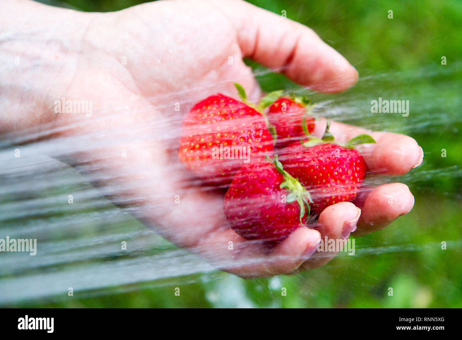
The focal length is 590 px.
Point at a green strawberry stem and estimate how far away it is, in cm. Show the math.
Pixel: (332, 138)
Opposite edges: (300, 139), (375, 141)
Apparent size = √((375 − 300)² + (141 − 139)²) = 75 px
Actual size ≈ 3.1 cm
Depth = focal length × actual size ÷ apparent size = 590 × 3.1 ÷ 75 = 24.4 cm
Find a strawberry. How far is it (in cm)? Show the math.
Pixel: (223, 138)
Opposite edges: (180, 160), (264, 116)
Apparent size = √((264 − 180)² + (160 − 116)²) = 95 px
Actual size ≈ 4.0 cm
Depth = focal length × actual size ÷ apparent size = 590 × 4.0 ÷ 95 = 24.8 cm
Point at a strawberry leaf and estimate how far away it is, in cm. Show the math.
Pixel: (293, 189)
Opposite edges: (266, 154), (308, 214)
Apparent size = √((308 − 266)² + (214 − 154)²) = 73 px
Actual size ≈ 2.8 cm
Depth = focal length × actual size ÷ apparent size = 590 × 2.8 ÷ 73 = 22.6 cm
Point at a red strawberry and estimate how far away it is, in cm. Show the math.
Pixel: (327, 169)
Opposite edges: (281, 158), (364, 177)
Apparent size = √((364 − 281)² + (177 − 158)²) = 85 px
Actual size ≈ 3.5 cm
Depth = focal length × actual size ÷ apparent size = 590 × 3.5 ÷ 85 = 24.3 cm
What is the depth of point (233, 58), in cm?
30.6
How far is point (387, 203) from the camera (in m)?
0.24
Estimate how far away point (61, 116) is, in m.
0.27
